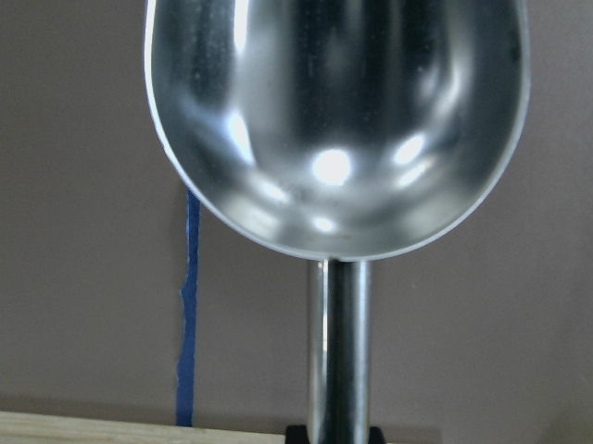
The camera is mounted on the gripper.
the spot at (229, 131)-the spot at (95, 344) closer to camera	the spot at (229, 131)
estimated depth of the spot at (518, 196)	0.224 m
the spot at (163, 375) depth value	0.245 m
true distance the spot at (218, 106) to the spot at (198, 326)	0.146 m
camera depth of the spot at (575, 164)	0.220 m
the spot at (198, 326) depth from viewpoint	0.240 m
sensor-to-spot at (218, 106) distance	0.133 m
